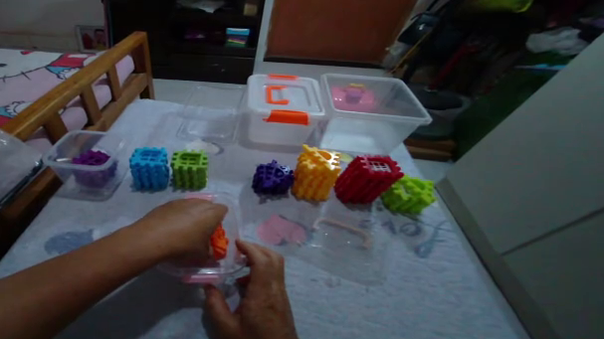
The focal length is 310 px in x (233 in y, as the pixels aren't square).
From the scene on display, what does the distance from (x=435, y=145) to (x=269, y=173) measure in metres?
1.37

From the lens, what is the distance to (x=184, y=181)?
0.47m

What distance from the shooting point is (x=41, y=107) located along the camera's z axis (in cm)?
44.4

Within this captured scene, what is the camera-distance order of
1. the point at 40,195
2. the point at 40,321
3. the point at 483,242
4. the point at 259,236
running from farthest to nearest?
the point at 483,242 → the point at 40,195 → the point at 259,236 → the point at 40,321

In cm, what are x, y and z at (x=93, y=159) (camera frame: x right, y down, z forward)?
(-31.2, -1.6, 41.0)

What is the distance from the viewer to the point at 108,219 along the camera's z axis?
1.334 feet

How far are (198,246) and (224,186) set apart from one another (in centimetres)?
23.4

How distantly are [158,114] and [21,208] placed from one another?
14.53 inches

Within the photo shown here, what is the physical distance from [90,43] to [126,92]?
171.5cm

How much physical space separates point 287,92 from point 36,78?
2.740ft

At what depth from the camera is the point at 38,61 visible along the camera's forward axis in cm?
83.0

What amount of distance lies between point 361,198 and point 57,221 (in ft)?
1.51

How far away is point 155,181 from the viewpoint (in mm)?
448

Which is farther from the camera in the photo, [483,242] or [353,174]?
[483,242]

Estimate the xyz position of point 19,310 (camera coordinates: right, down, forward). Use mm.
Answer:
(-181, 127, 172)

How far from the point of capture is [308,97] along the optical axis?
2.019 feet

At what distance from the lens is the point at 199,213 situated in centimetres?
30.1

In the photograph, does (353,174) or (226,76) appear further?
(226,76)

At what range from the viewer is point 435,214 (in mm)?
574

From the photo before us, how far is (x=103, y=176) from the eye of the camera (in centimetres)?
39.5

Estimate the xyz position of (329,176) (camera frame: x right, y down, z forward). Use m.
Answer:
(0.037, 0.013, 0.496)

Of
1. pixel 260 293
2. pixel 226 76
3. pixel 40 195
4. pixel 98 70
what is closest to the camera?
pixel 260 293

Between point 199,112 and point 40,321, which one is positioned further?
point 199,112
